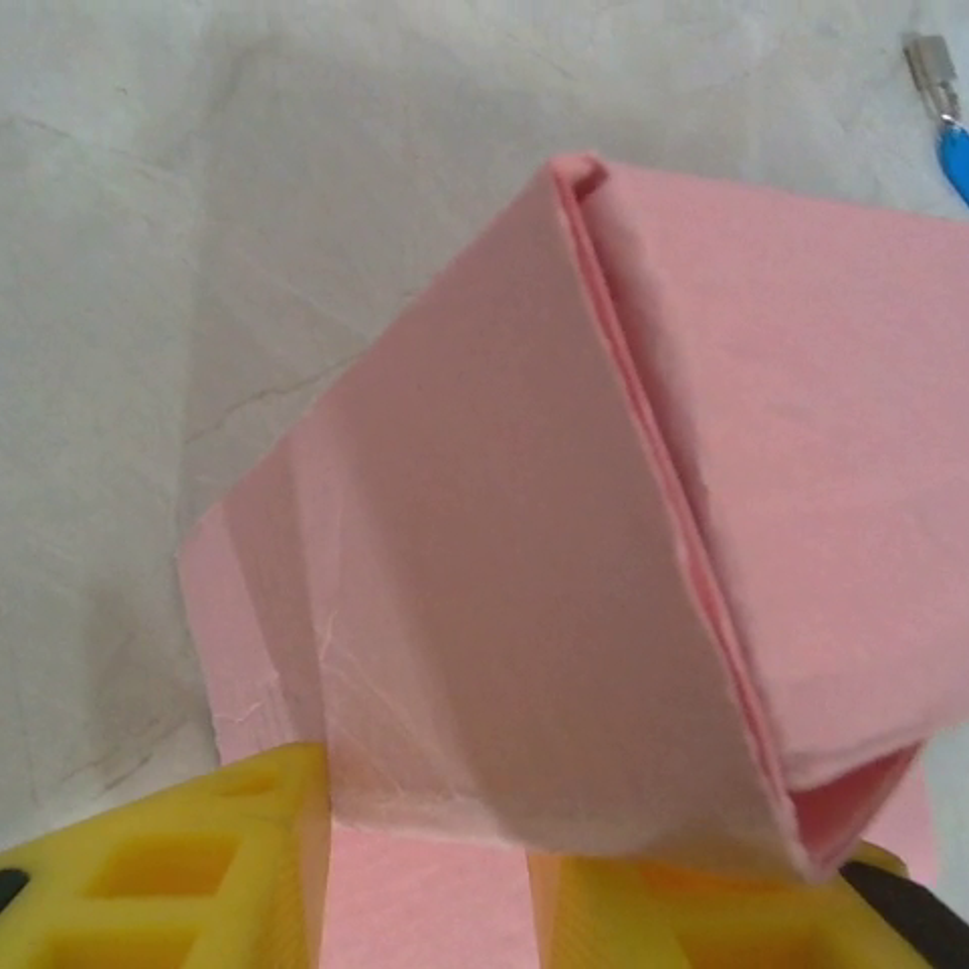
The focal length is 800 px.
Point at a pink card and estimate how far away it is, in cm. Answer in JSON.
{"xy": [681, 515], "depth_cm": 5.6}
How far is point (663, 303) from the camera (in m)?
0.061
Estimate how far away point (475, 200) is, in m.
0.174
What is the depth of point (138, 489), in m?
0.129
